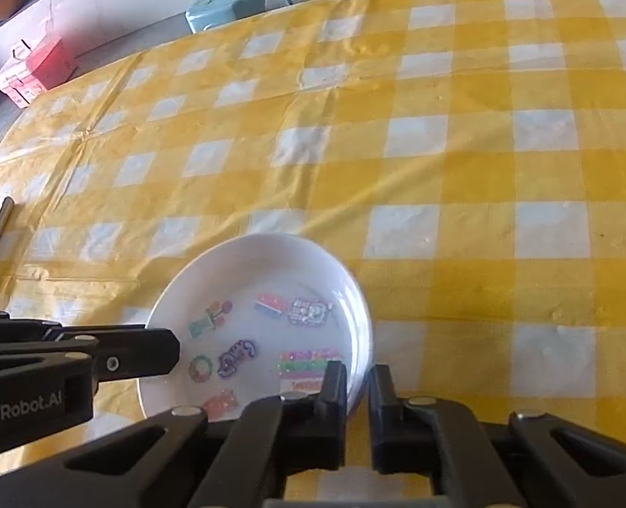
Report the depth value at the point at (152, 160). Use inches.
12.3 in.

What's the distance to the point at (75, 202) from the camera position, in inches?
12.8 in.

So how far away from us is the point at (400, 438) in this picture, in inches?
3.5 in.

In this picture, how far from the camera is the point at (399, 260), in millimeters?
200 mm.

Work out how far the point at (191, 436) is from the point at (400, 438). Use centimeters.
3.9 cm.

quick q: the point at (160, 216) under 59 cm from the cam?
Yes.

